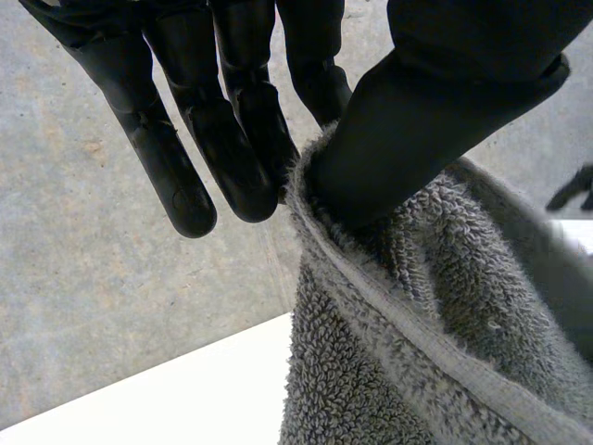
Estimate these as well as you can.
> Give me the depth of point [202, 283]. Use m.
0.692 m or so.
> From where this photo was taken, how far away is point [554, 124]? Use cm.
Around 98.9 cm.
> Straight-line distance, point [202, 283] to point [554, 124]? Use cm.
I get 101.2 cm.
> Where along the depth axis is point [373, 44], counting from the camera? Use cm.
Somewhere near 79.8 cm.
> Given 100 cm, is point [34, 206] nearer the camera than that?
yes
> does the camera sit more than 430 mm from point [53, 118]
yes
